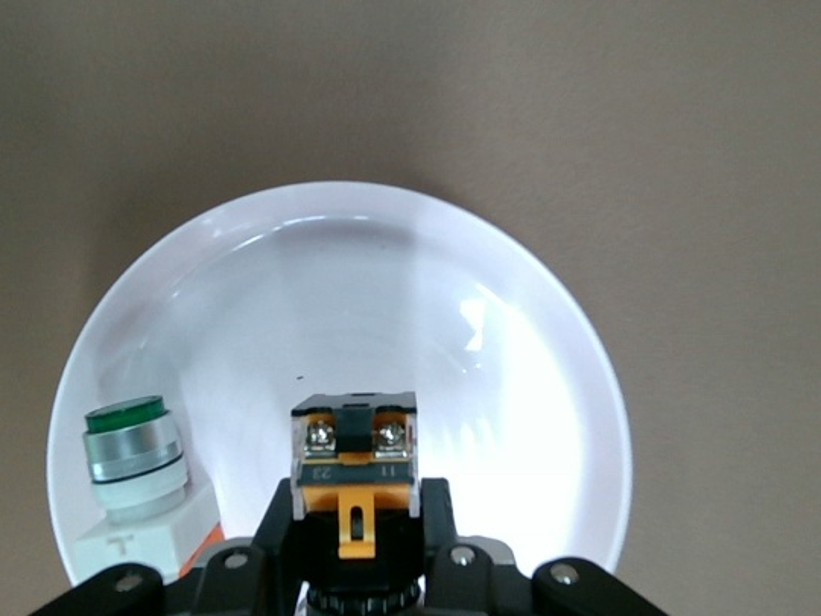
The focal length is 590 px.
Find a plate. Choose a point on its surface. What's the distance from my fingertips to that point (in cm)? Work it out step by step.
Where the fingertips would meet: at (363, 510), depth ≈ 16.4 cm
Plate: at (295, 292), depth ≈ 19.1 cm
Forward = object depth - fingertip depth = 19.1 - 16.4 = 2.7 cm
Right of the fingertips ≈ -2.4 cm
Down from the fingertips ≈ -6.1 cm
Distance = sqrt(forward^2 + right^2 + down^2) = sqrt(2.7^2 + (-2.4)^2 + (-6.1)^2) = 7.1 cm
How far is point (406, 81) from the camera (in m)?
0.197
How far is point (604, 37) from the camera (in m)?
0.197
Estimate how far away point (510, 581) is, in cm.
11.4
